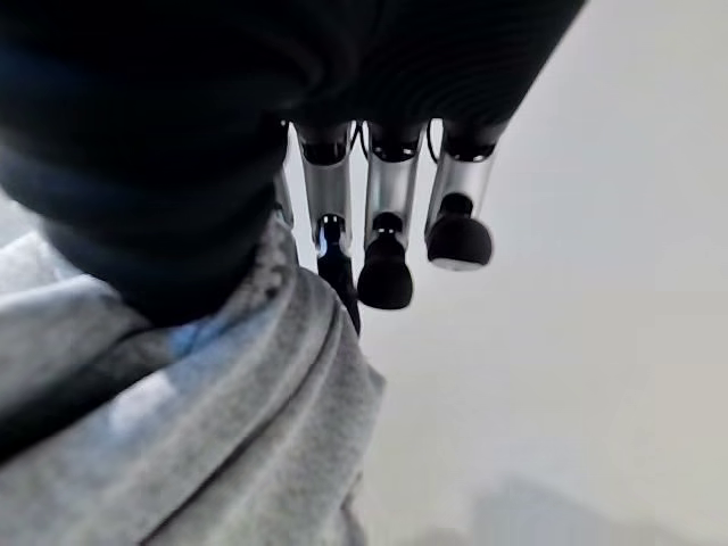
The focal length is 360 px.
**Could you estimate how far the surface at (x=637, y=203) is from the camera? (Unit: inches) Tell me briefly.**
Roughly 16.9 in.

**Find which of the surface at (x=704, y=208) and the surface at (x=341, y=204) lies farther from the camera. Tell me briefly.**
The surface at (x=704, y=208), by depth.

**I need to know which of the surface at (x=413, y=496) and the surface at (x=38, y=249) is farther from the camera. Tell me briefly.**
The surface at (x=413, y=496).

**Quick one: depth of the surface at (x=192, y=364)? (Unit: inches) Answer in a sentence.**
It's about 3.6 in away.

**Measure how far the surface at (x=68, y=203) and the surface at (x=192, y=364) are from each other. (Unit: inches) Tell me briefly.**
Best guess: 1.8 in.

**Checking: how far is the surface at (x=68, y=203) from my camera right now? (Unit: inches) Tell me briefly.**
Close to 2.5 in.

**what's the real distance the surface at (x=637, y=203) to the surface at (x=341, y=204)
(Unit: inches) Answer in a sentence.**
It comes to 17.7 in.

